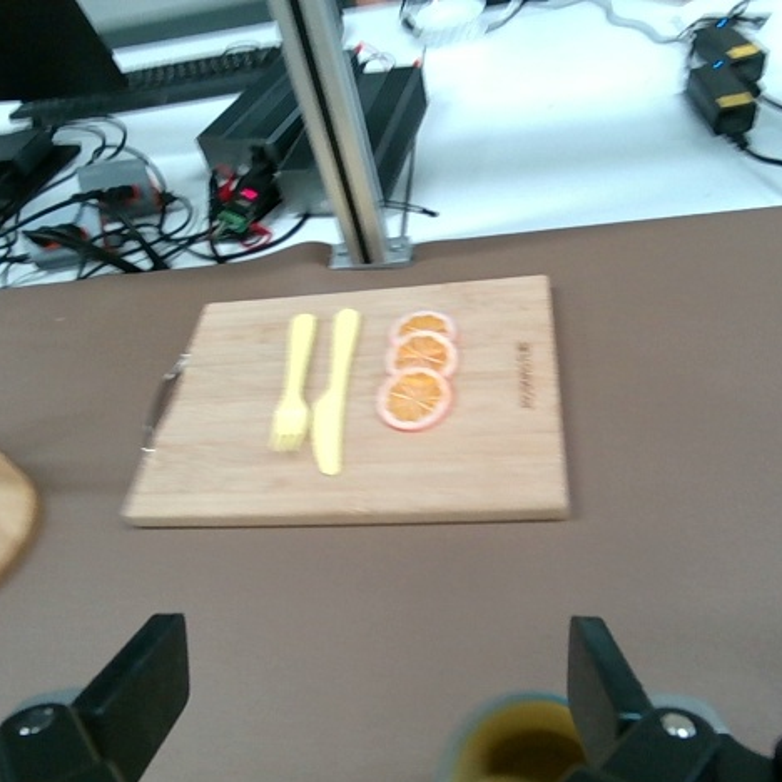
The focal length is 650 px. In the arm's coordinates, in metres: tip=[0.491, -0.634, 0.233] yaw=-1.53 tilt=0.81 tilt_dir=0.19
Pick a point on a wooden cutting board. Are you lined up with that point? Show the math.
Wooden cutting board: at (488, 463)
Spot straight below the gripper: (452, 778)
Gap right in the image ~ 0.027 m
Gap up in the image ~ 0.211 m
Image right, in the arm's axes = (cos(yaw), sin(yaw)) = (cos(-1.53), sin(-1.53)) = (0.041, -0.999)
Image up, in the arm's axes = (-sin(yaw), cos(yaw)) = (0.999, 0.041)
Move = gap right * image right + gap up * image up = 0.027 * (0.041, -0.999) + 0.211 * (0.999, 0.041) = (0.212, -0.018) m
Goal = tip + move = (0.491, -0.634) + (0.212, -0.018) = (0.703, -0.652) m
Length of the move = sqrt(0.212**2 + (-0.018)**2) = 0.213 m
Lined up (within 0.02 m)? 0.213 >= 0.02, so no
